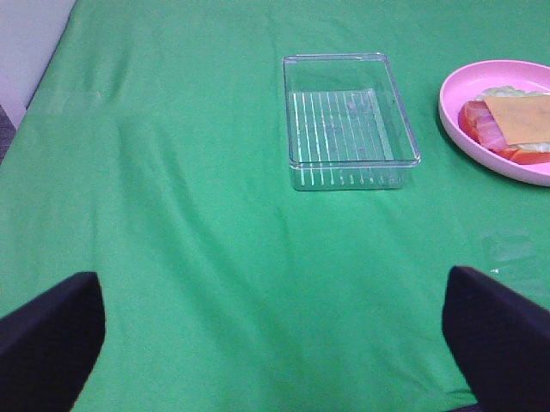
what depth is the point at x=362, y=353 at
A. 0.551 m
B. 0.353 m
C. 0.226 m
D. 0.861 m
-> B
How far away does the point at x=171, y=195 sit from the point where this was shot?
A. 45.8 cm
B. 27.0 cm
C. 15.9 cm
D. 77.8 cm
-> A
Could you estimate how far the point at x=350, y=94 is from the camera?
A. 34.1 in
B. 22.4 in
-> B
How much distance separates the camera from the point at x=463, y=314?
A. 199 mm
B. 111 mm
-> B
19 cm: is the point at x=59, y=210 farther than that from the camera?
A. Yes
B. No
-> A
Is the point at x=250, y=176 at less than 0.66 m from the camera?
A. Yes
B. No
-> A
